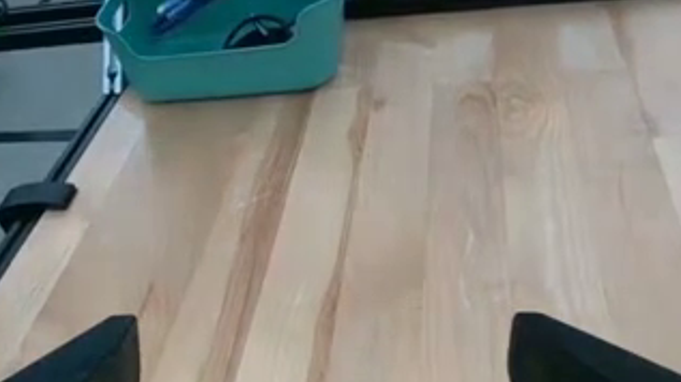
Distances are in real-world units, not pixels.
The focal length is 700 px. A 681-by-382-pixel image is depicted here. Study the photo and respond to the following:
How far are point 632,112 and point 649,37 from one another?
0.343ft

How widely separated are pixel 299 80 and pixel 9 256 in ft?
0.831

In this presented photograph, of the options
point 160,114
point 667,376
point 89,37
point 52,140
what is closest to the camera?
point 667,376

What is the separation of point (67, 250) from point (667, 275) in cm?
35.2

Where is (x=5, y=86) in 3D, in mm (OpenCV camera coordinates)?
(-1210, -378, 2398)

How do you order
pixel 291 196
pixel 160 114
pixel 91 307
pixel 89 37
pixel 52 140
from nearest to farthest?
pixel 91 307 → pixel 291 196 → pixel 160 114 → pixel 89 37 → pixel 52 140

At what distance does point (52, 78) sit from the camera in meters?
2.406

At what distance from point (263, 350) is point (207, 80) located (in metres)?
0.267

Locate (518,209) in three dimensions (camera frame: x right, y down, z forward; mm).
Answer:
(103, 11, 426)

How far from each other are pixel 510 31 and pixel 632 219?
238 millimetres

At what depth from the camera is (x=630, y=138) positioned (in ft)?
1.531

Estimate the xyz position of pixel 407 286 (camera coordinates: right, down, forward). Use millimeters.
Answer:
(35, 53, 387)

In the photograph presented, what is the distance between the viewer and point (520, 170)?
45.4cm

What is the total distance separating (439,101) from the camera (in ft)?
1.724

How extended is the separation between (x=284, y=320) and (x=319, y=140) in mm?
170

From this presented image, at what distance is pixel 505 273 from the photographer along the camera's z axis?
0.387m

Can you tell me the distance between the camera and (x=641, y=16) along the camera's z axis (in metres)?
0.588

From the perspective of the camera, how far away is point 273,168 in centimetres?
48.6

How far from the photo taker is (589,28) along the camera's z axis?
581mm

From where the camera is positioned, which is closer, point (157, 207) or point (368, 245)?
point (368, 245)

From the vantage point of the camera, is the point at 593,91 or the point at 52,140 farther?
the point at 52,140

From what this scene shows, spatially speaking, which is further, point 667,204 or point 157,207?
point 157,207

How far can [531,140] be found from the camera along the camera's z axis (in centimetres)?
47.7
